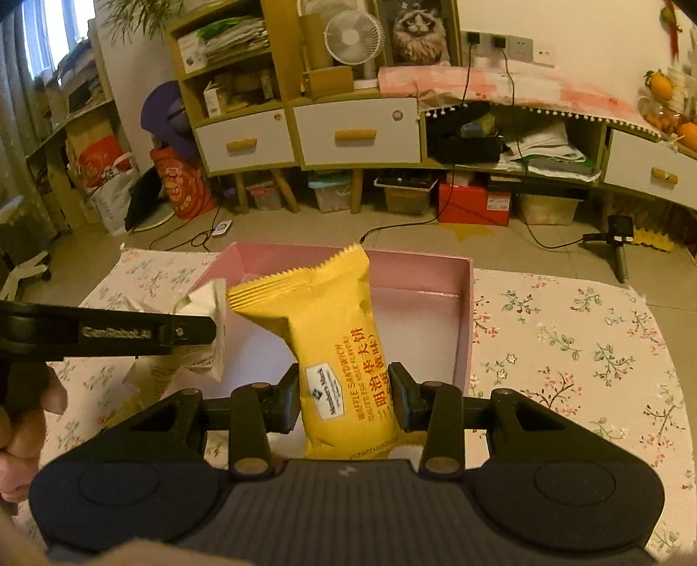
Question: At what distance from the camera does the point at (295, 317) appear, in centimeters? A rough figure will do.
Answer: Approximately 12 centimeters.

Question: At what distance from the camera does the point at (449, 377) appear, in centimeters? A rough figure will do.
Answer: Approximately 24 centimeters.

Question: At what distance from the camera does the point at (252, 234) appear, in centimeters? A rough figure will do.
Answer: Approximately 109 centimeters.

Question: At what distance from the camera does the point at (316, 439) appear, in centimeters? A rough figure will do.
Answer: Approximately 11 centimeters.

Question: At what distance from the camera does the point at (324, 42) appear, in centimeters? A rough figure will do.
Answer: Approximately 77 centimeters.

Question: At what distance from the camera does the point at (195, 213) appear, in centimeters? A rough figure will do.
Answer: Approximately 128 centimeters.

